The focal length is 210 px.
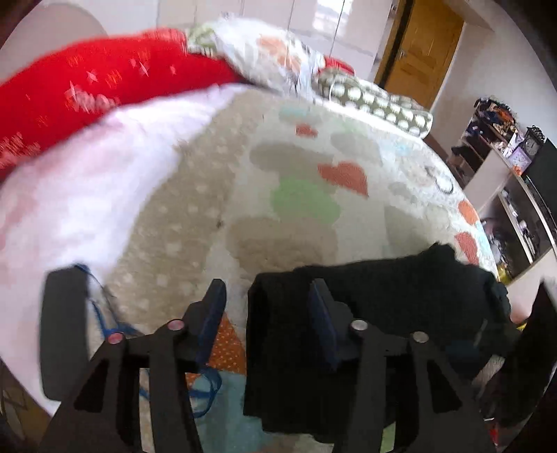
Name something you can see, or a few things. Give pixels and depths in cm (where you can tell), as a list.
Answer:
- red pillow (97, 91)
- black pants (366, 314): 17.0 cm
- blue cord (216, 383)
- floral pillow (268, 59): 44.3 cm

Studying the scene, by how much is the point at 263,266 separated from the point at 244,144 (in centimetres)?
22.3

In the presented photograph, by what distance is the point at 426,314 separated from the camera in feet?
0.586

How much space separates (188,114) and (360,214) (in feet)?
1.256

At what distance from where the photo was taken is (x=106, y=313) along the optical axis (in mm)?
153

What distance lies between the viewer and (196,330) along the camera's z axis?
73mm

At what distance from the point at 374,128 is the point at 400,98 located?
0.283 meters

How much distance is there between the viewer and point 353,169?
13.93 inches

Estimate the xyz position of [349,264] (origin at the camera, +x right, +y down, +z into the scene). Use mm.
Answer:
(81, 36, 202)

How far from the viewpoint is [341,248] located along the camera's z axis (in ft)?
0.800

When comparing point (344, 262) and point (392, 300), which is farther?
point (344, 262)

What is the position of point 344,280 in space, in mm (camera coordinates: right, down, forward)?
(69, 48, 182)

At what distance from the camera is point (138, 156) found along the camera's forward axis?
11.73 inches

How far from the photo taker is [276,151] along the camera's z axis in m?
0.345

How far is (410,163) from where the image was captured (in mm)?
420

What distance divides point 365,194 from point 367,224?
65mm

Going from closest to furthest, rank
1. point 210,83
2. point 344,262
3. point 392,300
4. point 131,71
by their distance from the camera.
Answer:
point 392,300, point 344,262, point 131,71, point 210,83

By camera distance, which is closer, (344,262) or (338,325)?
(338,325)
